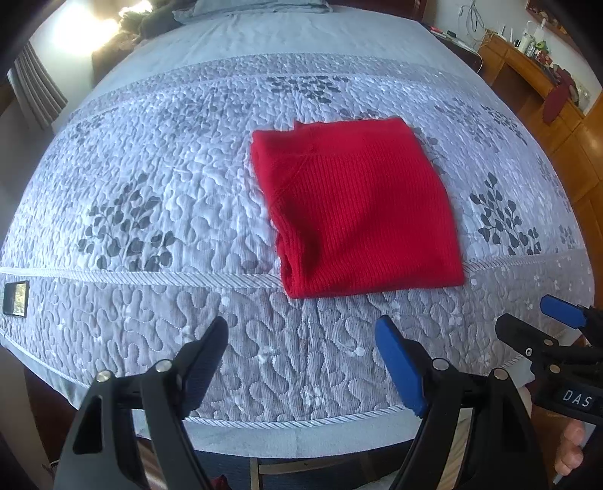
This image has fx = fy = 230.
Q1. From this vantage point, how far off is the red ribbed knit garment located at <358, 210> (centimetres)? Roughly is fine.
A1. 23

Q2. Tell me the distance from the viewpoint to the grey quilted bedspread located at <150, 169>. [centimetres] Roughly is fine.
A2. 29

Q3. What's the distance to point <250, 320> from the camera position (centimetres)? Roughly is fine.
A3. 22

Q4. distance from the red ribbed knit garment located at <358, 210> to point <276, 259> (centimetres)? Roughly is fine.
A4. 10

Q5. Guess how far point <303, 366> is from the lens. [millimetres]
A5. 207

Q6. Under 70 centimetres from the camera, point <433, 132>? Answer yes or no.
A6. Yes

